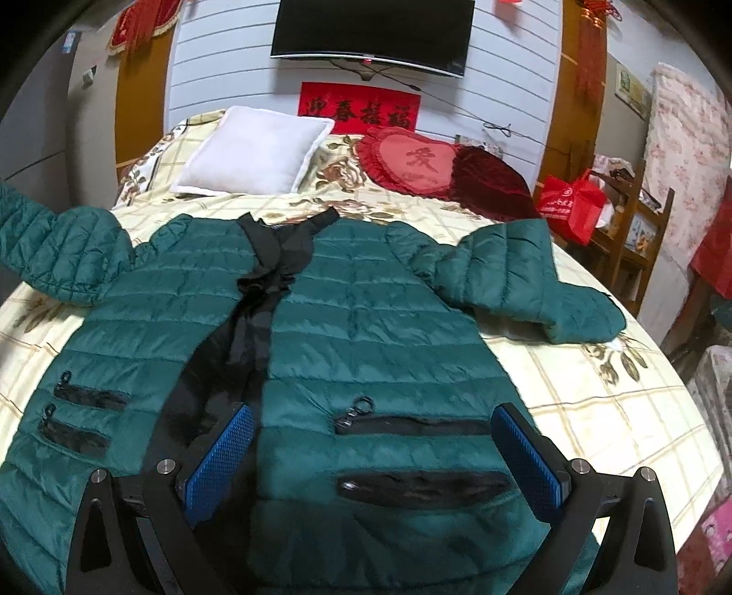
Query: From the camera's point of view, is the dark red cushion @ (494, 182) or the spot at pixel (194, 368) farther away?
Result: The dark red cushion @ (494, 182)
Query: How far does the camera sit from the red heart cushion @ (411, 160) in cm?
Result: 89.1 centimetres
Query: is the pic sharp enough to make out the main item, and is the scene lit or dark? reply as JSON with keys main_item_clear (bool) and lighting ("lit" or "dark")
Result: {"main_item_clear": true, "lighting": "lit"}
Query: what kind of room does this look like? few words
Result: a home bedroom
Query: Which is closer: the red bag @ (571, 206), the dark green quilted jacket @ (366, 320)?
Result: The dark green quilted jacket
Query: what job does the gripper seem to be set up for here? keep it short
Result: probably folding a jacket
